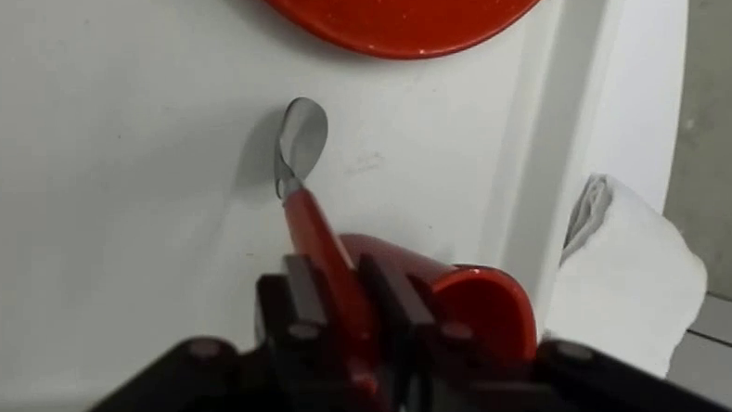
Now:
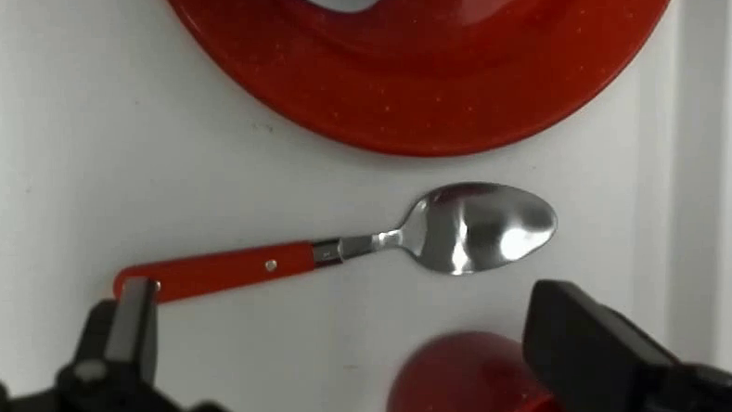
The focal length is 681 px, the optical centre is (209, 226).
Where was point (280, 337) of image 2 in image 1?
[189, 214]
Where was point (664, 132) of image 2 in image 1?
[537, 81]
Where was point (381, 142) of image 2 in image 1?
[327, 28]
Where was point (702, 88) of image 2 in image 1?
[575, 46]
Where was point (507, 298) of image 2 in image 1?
[391, 209]
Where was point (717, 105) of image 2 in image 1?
[584, 63]
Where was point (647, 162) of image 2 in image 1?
[518, 105]
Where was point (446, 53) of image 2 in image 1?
out of view
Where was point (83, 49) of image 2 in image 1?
out of view
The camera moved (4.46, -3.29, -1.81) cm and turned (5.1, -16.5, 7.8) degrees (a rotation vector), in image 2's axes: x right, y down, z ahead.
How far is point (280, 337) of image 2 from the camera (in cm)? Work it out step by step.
Match in image 1: (189, 214)
Lens distortion: small
With the camera's turn undone = (189, 214) rotated by (-5.1, 16.5, -7.8) degrees = (392, 265)
Shift in x = 392 − 280 = 112 px
Pixels from centre = 392 − 209 = 183 px
Depth = (focal length × move right − pixels from centre × move ahead) / shift = (681 × 4.46 − 183 × (-1.81)) / 112 = (3037.26 − (-331.23)) / 112 = 3368.49 / 112 = 30.1 cm
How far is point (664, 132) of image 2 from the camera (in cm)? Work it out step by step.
Match in image 1: (537, 81)
Lens distortion: small
With the camera's turn undone = (537, 81) rotated by (-5.1, 16.5, -7.8) degrees = (790, 55)
Shift in x = 790 − 664 = 126 px
Pixels from centre = 790 − 209 = 581 px
Depth = (focal length × move right − pixels from centre × move ahead) / shift = (681 × 4.46 − 581 × (-1.81)) / 126 = (3037.26 − (-1051.61)) / 126 = 4088.87 / 126 = 32.5 cm
